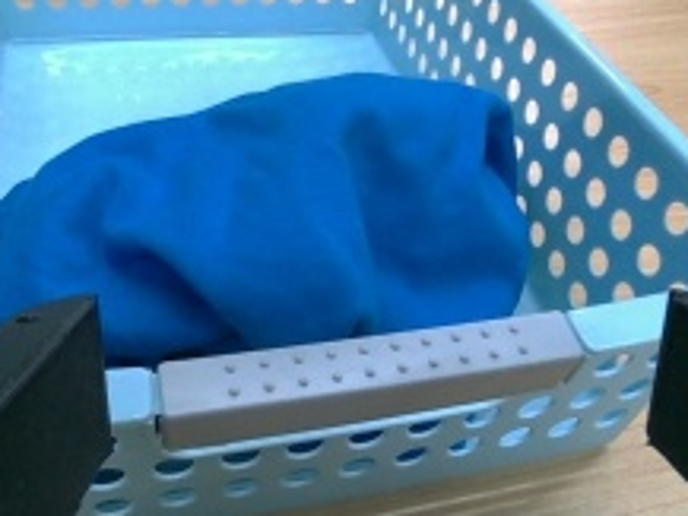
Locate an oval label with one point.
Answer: No oval label in view, so I can't say.
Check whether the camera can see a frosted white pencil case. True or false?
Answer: False.
